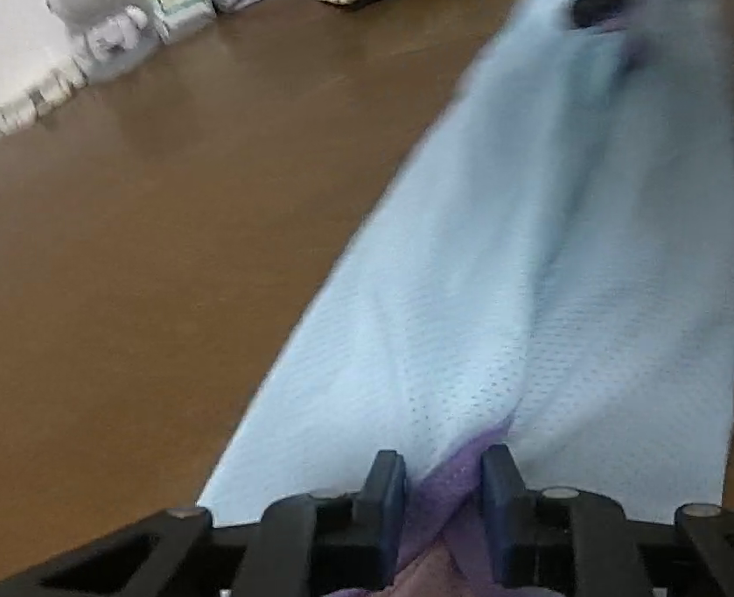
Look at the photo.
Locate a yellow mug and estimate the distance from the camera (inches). The camera can't see the yellow mug from here.
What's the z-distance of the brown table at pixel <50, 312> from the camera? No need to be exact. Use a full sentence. The brown table at pixel <50, 312> has a depth from the camera of 12 inches.
